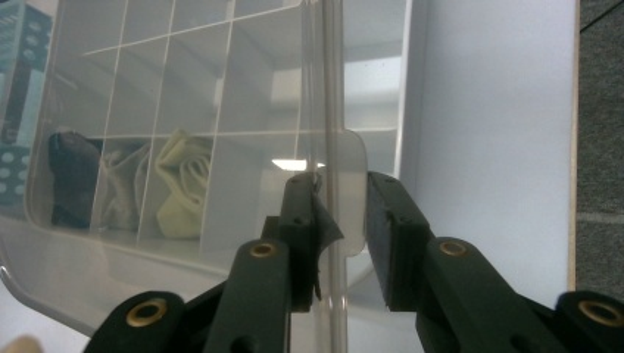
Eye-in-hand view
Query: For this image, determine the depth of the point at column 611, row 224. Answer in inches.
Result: roughly 26.5in
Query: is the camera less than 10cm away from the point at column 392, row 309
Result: yes
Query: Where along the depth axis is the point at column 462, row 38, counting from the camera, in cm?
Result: roughly 19.9cm
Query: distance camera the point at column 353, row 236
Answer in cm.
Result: roughly 11.0cm
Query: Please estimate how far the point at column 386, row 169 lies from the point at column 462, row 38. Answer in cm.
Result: roughly 9.5cm
